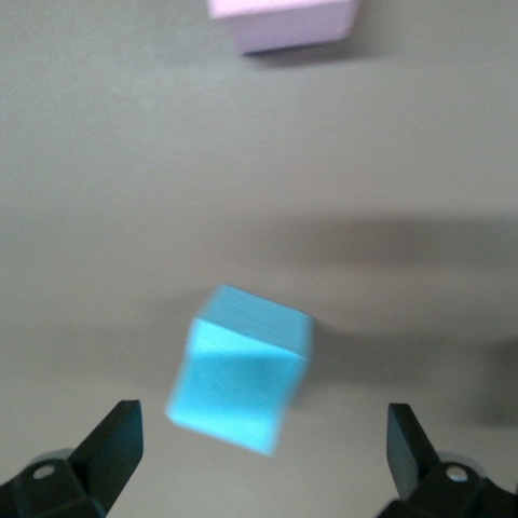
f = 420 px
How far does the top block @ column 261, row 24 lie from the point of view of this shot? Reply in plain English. The top block @ column 261, row 24 sits about 19.5 centimeters away.
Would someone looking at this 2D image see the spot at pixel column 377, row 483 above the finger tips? No.
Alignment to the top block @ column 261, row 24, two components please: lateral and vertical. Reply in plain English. Correction is 0.5 centimeters left and 16.6 centimeters up.
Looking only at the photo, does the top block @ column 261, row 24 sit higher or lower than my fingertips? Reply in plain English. The top block @ column 261, row 24 is higher in the photo.
